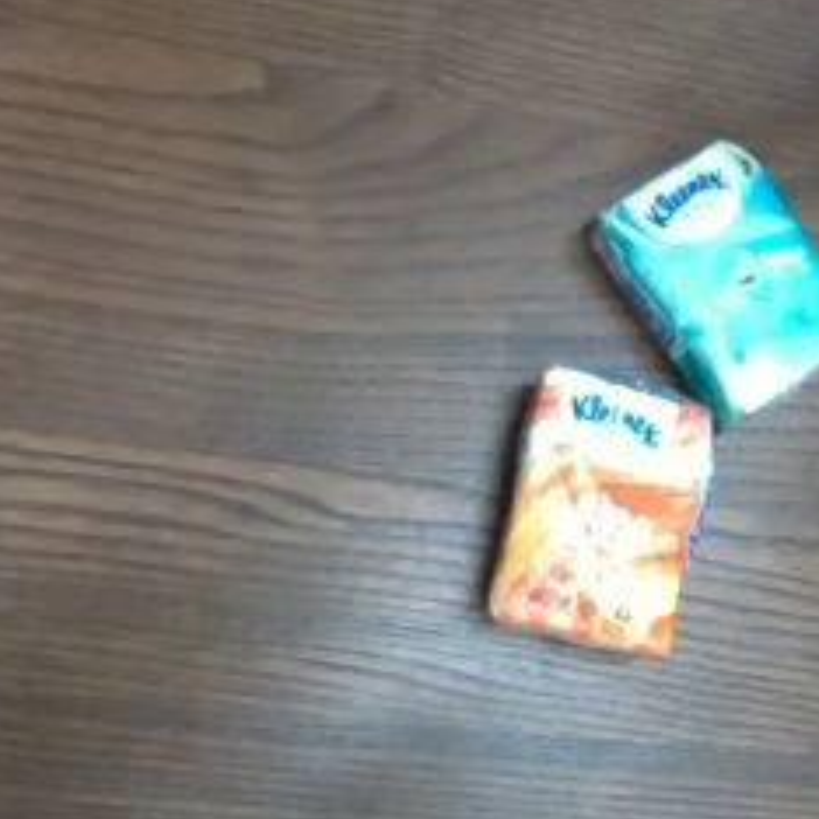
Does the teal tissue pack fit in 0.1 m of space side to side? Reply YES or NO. YES
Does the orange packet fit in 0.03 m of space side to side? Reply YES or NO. NO
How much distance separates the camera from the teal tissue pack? About 0.338 m.
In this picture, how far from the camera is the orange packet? Approximately 0.319 m.
